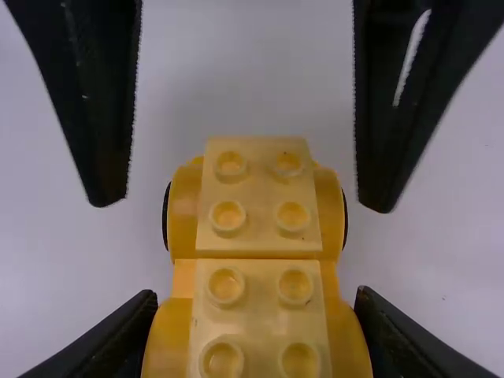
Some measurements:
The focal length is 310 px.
1. How far away is the car near <259, 237> from the hand's fingertips?
Roughly 2.7 cm.
